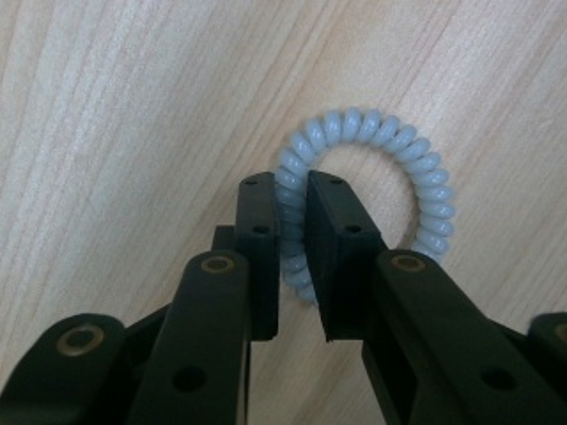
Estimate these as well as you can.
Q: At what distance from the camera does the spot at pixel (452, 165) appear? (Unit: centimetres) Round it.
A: 11
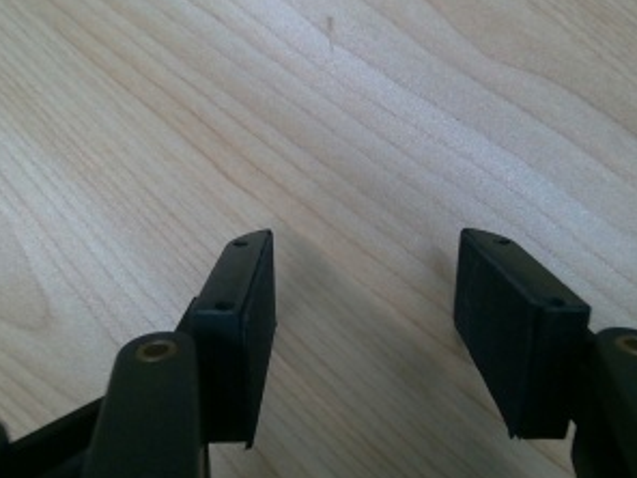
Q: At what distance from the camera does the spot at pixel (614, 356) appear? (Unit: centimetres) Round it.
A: 6
